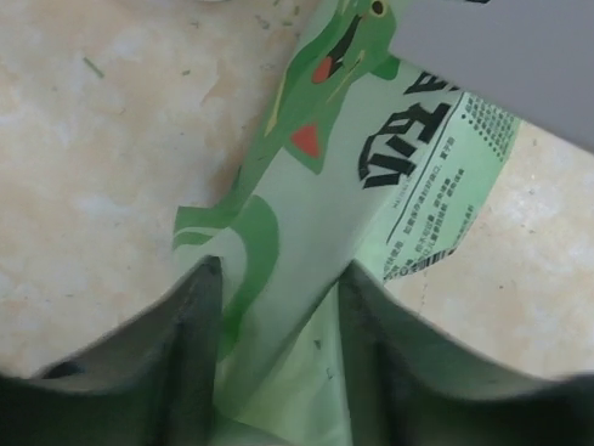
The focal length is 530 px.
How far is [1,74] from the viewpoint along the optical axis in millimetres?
273

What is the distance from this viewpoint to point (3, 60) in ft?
0.897

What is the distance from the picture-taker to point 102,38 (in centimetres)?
27.9

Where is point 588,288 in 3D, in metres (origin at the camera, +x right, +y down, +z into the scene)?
(0.166, 0.037, 0.304)

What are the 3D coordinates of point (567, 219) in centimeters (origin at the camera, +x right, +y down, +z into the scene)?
(15.4, -0.2, 30.3)

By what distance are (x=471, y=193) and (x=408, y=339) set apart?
0.155 metres

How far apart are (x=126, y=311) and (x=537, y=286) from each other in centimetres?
22.8

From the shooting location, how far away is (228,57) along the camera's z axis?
28.5cm

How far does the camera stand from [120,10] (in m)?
0.280

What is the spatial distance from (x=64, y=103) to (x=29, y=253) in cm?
8.2

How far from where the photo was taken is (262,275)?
143mm

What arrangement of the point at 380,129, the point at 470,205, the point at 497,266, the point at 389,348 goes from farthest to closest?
the point at 497,266
the point at 470,205
the point at 380,129
the point at 389,348

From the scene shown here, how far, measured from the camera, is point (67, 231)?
27.6 centimetres

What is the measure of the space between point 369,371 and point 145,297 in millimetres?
225

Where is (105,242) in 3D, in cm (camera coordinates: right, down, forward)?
(-10.3, 1.0, 27.8)

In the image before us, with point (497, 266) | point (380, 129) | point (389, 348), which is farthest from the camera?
point (497, 266)

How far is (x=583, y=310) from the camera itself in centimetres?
30.3

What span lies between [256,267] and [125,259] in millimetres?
156

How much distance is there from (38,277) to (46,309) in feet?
0.057

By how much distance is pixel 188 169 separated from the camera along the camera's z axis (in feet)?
0.927

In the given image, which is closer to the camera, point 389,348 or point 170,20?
point 389,348

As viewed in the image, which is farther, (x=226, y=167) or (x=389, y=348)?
(x=226, y=167)

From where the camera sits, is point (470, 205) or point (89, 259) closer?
point (470, 205)
